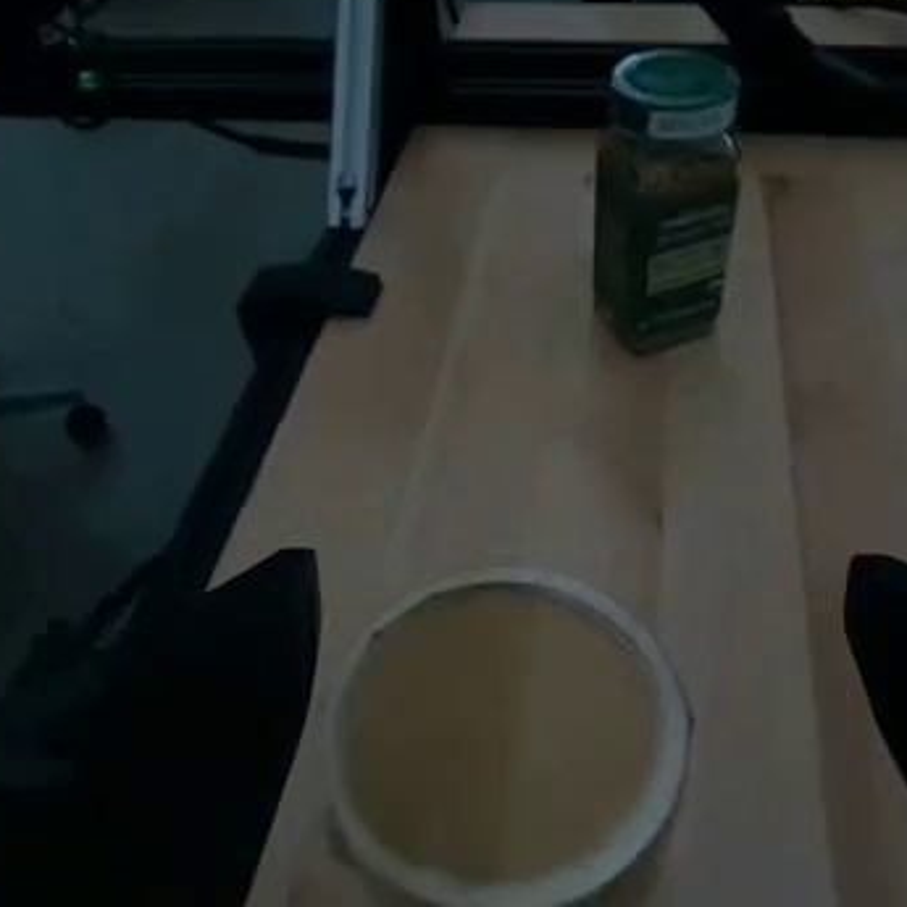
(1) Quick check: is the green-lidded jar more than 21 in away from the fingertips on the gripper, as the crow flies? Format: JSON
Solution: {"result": false}
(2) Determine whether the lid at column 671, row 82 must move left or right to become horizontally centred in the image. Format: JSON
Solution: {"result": "left"}
